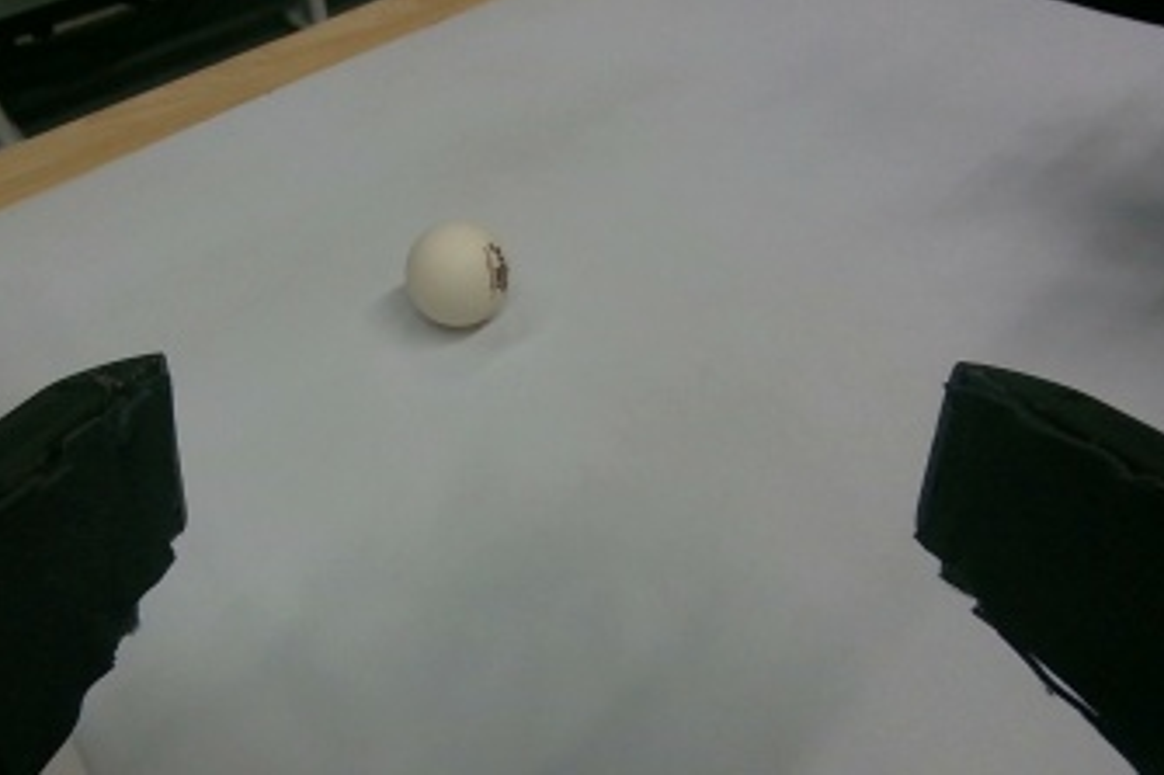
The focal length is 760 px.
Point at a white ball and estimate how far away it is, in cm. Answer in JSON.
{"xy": [456, 258], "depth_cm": 27.3}
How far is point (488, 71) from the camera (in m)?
0.435
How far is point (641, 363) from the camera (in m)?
0.283
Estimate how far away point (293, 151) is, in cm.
38.9
